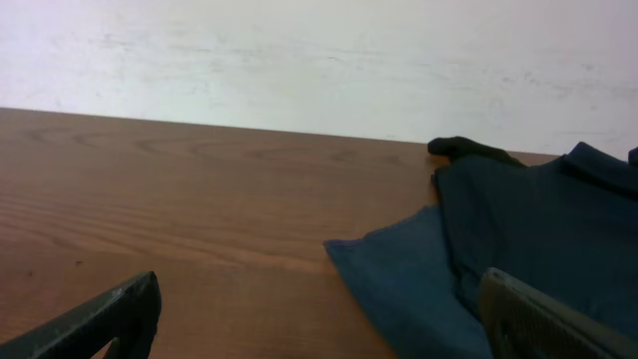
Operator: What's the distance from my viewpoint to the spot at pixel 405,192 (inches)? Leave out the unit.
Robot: 18.1
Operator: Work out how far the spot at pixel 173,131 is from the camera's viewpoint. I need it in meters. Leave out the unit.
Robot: 0.589
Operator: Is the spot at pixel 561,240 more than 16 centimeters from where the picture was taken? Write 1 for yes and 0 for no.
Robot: 1
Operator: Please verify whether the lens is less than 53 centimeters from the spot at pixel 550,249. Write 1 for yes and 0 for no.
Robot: 1
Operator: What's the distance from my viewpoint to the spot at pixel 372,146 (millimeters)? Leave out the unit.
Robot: 584
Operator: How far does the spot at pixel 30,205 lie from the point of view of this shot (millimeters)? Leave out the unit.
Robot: 384
